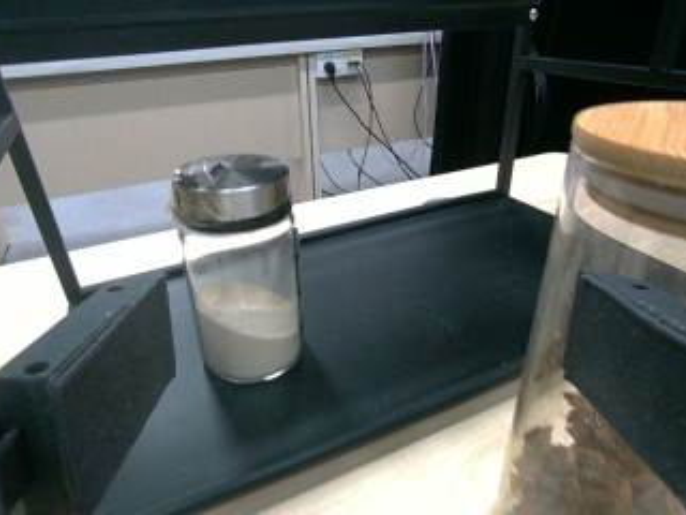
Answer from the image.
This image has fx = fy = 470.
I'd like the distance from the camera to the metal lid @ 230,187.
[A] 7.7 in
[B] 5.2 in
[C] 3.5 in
[A] 7.7 in
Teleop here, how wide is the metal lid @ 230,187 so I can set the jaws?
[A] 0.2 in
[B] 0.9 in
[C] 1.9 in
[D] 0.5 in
[C] 1.9 in
